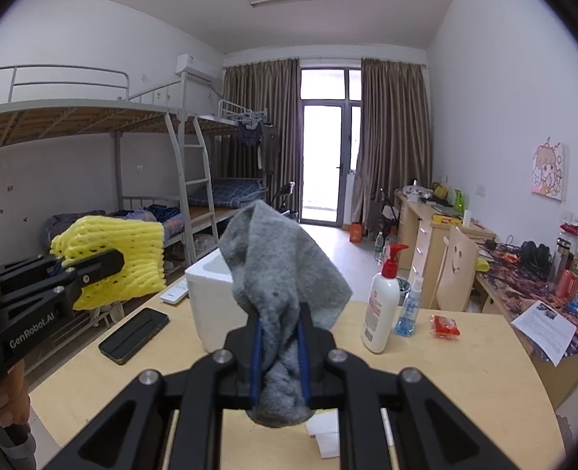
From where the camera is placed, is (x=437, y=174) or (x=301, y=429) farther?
(x=437, y=174)

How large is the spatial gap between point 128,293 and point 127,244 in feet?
0.118

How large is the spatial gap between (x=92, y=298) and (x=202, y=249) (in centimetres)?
215.6

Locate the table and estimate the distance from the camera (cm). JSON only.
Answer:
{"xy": [458, 374], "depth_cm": 30.3}

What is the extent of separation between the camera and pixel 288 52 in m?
3.094

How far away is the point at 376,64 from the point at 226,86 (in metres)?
2.433

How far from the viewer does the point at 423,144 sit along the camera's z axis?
9.535ft

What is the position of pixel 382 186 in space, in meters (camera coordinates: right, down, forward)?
(1.312, -0.684, 3.231)

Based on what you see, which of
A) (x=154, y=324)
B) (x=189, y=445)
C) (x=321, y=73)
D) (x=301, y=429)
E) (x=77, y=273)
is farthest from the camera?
(x=321, y=73)

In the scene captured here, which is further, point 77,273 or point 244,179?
point 244,179

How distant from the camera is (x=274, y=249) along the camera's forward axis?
111 millimetres

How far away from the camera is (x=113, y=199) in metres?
2.036

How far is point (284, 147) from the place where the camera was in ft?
11.534

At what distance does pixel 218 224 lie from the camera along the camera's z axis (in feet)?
9.830

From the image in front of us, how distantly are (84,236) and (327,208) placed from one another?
3.767 m

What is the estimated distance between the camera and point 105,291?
0.443 feet

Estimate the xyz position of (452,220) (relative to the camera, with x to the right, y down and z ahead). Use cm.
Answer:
(112.4, -11.0, 141.0)

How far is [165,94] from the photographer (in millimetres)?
2404
